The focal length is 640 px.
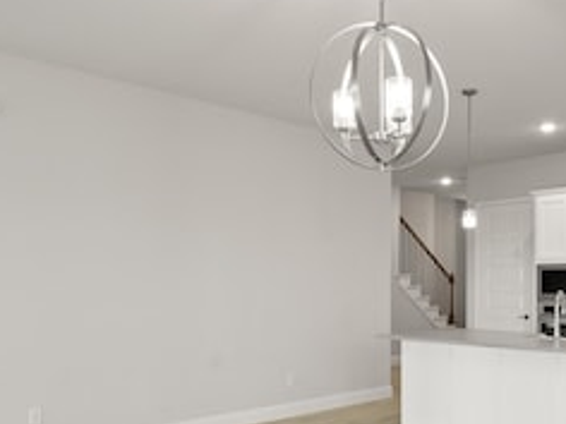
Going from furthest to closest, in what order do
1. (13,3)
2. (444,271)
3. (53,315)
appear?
(444,271) > (53,315) > (13,3)

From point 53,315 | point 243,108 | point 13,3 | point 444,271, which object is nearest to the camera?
point 13,3

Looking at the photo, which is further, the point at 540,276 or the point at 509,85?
the point at 540,276

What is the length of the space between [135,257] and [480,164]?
5315 mm

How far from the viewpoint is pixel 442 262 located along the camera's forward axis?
39.9 ft

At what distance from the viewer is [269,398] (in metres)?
6.46

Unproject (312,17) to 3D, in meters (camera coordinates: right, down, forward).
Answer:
(0.23, -1.22, 4.30)

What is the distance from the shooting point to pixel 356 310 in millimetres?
7338

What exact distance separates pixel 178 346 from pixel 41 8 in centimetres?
294

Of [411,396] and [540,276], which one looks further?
[540,276]

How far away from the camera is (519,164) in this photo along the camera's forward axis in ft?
28.1

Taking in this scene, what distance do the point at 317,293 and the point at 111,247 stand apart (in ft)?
7.69

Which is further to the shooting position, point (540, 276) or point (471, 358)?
point (540, 276)

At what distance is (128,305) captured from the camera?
5678 mm

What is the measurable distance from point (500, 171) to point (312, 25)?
5.26m

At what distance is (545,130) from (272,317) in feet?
12.1

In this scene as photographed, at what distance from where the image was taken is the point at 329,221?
722 cm

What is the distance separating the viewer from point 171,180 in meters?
6.06

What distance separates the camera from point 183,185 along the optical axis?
6132mm

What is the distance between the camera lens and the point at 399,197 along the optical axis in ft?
37.6

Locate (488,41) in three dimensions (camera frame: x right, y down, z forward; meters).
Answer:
(1.49, -1.20, 4.56)

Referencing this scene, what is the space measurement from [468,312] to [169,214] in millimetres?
4609

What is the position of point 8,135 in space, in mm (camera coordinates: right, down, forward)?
(-2005, -532, 5254)
